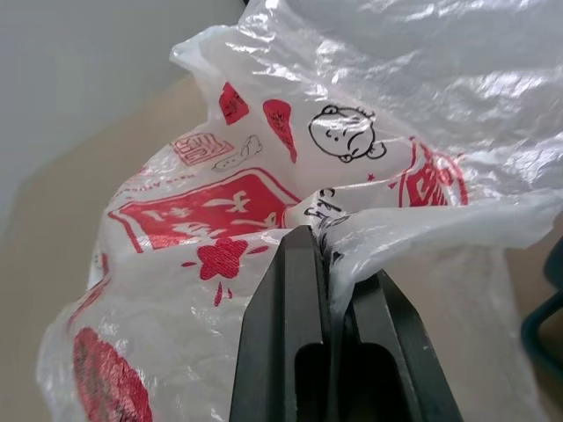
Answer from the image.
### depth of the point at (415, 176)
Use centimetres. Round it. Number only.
11

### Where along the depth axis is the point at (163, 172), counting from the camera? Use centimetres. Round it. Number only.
18

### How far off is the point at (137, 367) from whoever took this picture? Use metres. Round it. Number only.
0.11

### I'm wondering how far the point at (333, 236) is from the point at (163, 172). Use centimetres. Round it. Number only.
13

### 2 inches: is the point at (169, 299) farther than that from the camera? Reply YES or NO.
YES

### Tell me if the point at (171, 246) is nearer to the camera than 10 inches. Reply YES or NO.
YES

